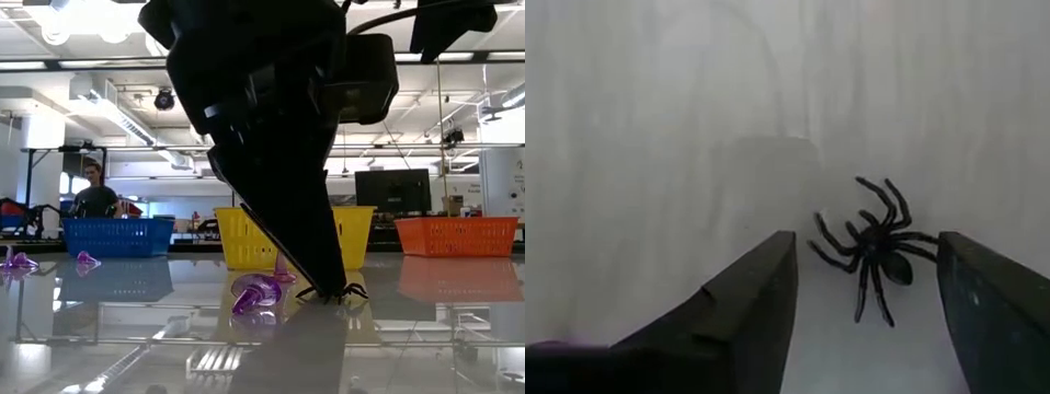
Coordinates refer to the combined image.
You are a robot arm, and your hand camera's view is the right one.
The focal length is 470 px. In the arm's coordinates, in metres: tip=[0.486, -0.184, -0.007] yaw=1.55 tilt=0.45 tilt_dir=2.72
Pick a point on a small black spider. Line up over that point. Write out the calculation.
Small black spider: at (873, 249)
Going straight down, the gripper lands at: (868, 251)
Offset right in the image ~ -0.003 m
Offset up in the image ~ 0.002 m
Image right, in the arm's axes = (cos(yaw), sin(yaw)) = (cos(1.55), sin(1.55)) = (0.021, 1.000)
Image up, in the arm's axes = (-sin(yaw), cos(yaw)) = (-1.000, 0.021)
Move = offset right * image right + offset up * image up = -0.003 * (0.021, 1.000) + 0.002 * (-1.000, 0.021) = (-0.002, -0.003) m
New position = tip + move = (0.486, -0.184) + (-0.002, -0.003) = (0.484, -0.187) m
Distance to move = sqrt((-0.002)**2 + (-0.003)**2) = 0.004 m
Already lined up (within 0.02 m)? 0.004 < 0.02, so yes
